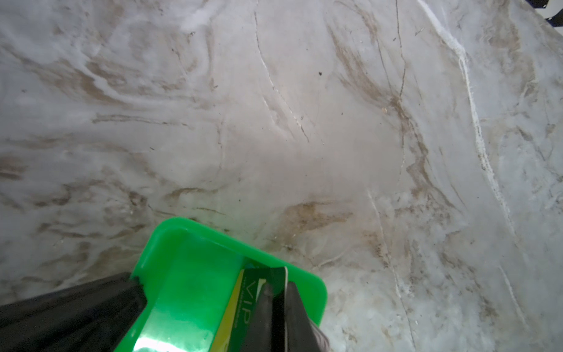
Which one is less deep in the scene, the spot at pixel x=35, y=19 or the spot at pixel x=508, y=79?
Answer:
The spot at pixel x=35, y=19 is in front.
So which is further, the spot at pixel x=506, y=90 or the tray located at x=168, y=346?
Answer:
Probably the spot at pixel x=506, y=90.
Give the depth of the spot at pixel x=430, y=248 relative to the camera.
Answer:
18.3 cm, roughly.
Is the spot at pixel x=102, y=170 less than 6 cm away from where the picture was taken? True or false?
Answer:
false
I want to know how far the spot at pixel x=101, y=115 is from the camera.
Answer:
12.7 cm from the camera.
distance from camera to the spot at pixel x=306, y=32?
Answer:
About 16.8 cm.
how far between the spot at pixel x=508, y=79 and the tray located at x=168, y=346
Answer:
Looks like 38.3 cm.
Report the point-to-point distance between the spot at pixel x=101, y=115 and the spot at pixel x=306, y=32.
Answer:
About 15.7 cm apart.
